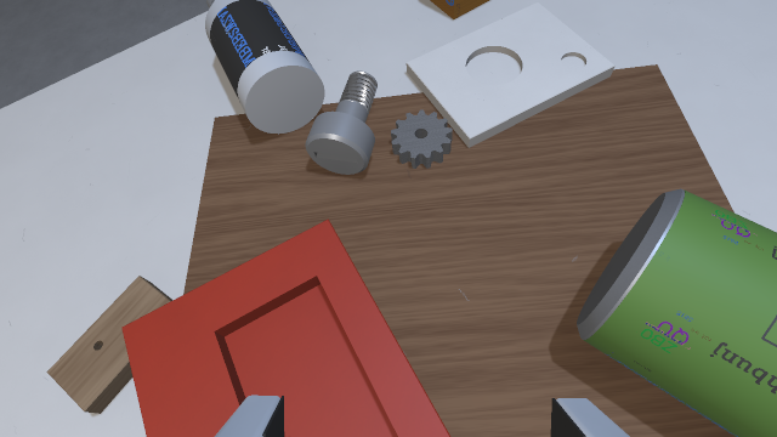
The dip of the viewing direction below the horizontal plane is 61°.
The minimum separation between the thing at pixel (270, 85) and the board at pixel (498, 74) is 6.2 centimeters.
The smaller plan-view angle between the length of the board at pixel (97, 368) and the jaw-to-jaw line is 56°.
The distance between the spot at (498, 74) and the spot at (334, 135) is 12.7 centimeters.
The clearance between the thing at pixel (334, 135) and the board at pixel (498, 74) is 3.1 centimeters.
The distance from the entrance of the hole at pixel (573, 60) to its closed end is 0.3 centimeters.
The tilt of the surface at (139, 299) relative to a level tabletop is 0°.
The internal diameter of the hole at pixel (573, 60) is 1.6 centimeters.
